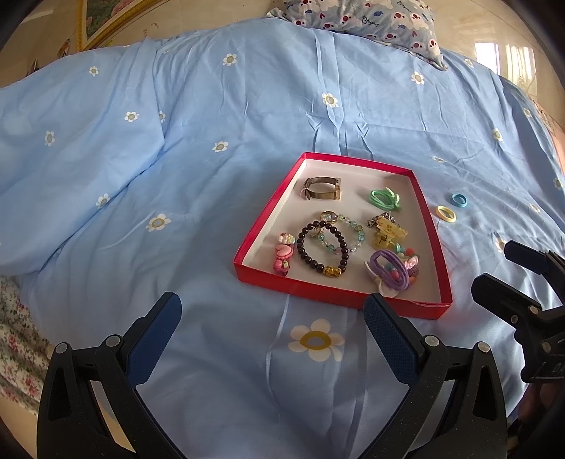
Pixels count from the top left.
Along the viewing direction, how far away is the surface at x=310, y=235?
a) 0.252m
b) 0.145m
a)
How far off is the surface at x=214, y=233 from whoever took this picture?
a) 0.063m
b) 0.301m
c) 0.656m
d) 0.138m
b)
closer one? the surface at x=225, y=210 / the surface at x=155, y=135
a) the surface at x=225, y=210
b) the surface at x=155, y=135
a)
What's the camera's distance to the surface at x=418, y=372?
a) 0.196m
b) 0.100m
c) 0.026m
d) 0.050m
d)
Range to the surface at x=216, y=116?
a) 0.284m
b) 0.573m
b)
What's the distance from my viewpoint to the surface at x=110, y=200?
a) 0.440m
b) 0.222m
c) 0.111m
a)
